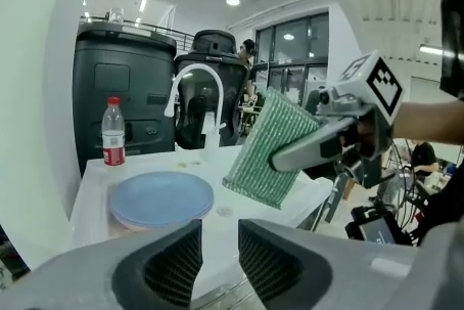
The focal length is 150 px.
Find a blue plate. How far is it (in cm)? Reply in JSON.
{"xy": [152, 200], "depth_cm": 36.8}
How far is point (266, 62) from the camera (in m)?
6.252
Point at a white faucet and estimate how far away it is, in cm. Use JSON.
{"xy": [212, 143], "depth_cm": 61.3}
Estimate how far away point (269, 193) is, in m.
0.176
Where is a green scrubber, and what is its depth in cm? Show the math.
Pixel: (282, 122)
Endpoints: (250, 198), (296, 105)
Apparent size = √((296 - 250)² + (198 - 105)²) = 104 px
Physical size ≈ 12.1 cm
Distance = focal length · physical size / apparent size = 150 · 12.1 / 104 = 17.5 cm
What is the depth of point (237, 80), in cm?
104.4
